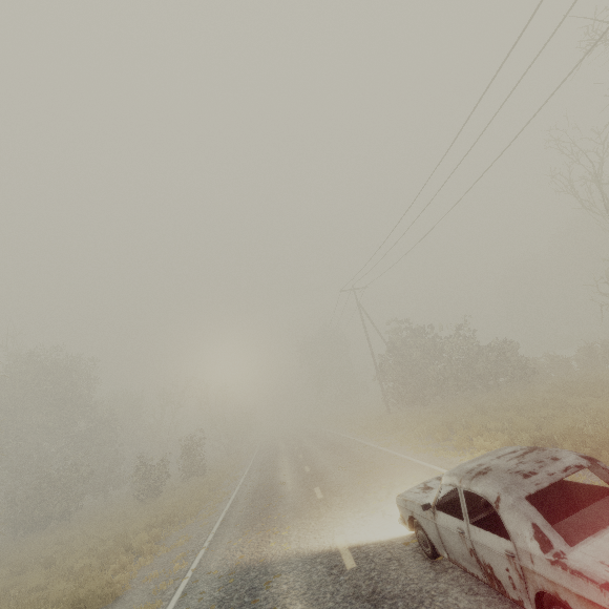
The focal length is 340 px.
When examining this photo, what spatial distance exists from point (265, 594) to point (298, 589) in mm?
683

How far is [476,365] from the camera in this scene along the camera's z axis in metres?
24.2

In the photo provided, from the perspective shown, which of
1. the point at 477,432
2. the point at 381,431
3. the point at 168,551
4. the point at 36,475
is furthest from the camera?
the point at 36,475

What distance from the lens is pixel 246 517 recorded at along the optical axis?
11420mm

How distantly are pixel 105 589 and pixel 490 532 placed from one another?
9.65 m

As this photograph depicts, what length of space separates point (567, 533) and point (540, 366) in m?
23.9

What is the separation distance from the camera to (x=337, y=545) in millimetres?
6920

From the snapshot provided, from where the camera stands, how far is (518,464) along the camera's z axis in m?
4.08

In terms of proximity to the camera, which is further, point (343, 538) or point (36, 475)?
point (36, 475)

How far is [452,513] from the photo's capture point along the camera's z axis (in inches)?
198

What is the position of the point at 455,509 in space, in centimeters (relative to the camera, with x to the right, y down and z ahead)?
(228, 311, 505)

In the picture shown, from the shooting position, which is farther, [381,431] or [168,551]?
[381,431]

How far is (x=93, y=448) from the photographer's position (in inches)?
1147

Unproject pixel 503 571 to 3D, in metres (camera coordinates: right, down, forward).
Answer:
(2.19, 2.94, 3.67)

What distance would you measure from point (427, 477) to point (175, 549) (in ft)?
27.7

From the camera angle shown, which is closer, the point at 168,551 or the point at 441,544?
the point at 441,544

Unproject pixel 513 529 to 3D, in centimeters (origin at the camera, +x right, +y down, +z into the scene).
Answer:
(220, 236, 349)

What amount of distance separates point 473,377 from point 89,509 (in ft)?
108

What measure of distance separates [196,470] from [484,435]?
22.0 meters

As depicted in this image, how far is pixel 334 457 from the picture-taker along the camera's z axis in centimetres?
1691

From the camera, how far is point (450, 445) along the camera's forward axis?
12957 mm

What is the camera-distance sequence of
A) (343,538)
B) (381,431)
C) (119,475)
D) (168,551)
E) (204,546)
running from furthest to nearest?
(119,475), (381,431), (168,551), (204,546), (343,538)

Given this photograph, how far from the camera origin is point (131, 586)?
919 cm
